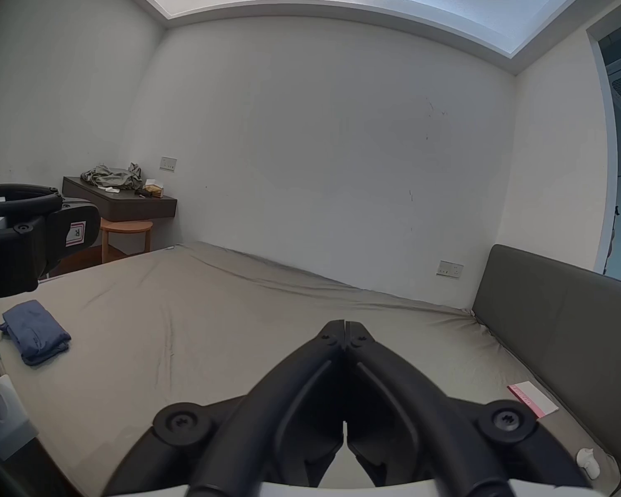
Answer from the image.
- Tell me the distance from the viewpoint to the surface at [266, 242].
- 5.1 feet
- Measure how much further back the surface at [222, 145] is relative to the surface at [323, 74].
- 0.7 feet
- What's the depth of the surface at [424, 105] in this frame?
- 4.0 feet
